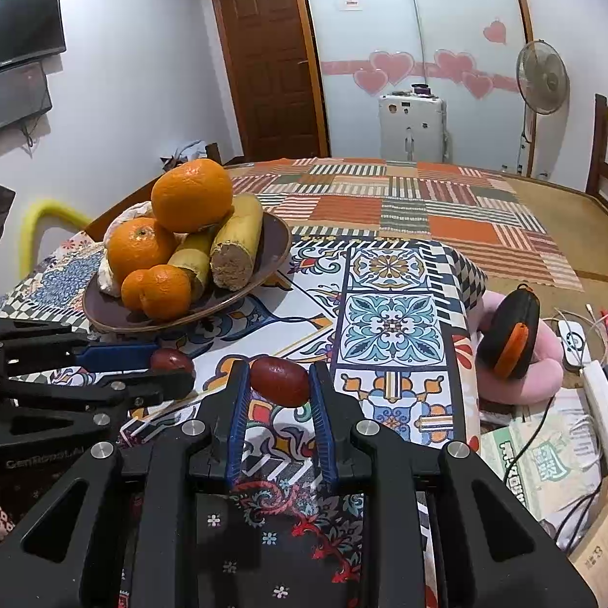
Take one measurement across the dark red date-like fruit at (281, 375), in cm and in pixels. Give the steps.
Physical span ≈ 1.8 cm
Edges: (274, 402), (286, 360)
Apparent span = sqrt((286 - 274)^2 + (402 - 360)^2) = 44 px
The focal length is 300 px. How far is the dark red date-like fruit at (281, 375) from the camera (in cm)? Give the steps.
Distance from the camera = focal length * physical span / apparent span = 300 * 1.8 / 44 = 12.3 cm
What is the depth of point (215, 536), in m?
0.099
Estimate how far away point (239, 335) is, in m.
0.199
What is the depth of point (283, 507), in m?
0.108
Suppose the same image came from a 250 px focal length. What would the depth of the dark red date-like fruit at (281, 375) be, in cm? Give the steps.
Distance from the camera = focal length * physical span / apparent span = 250 * 1.8 / 44 = 10.2 cm
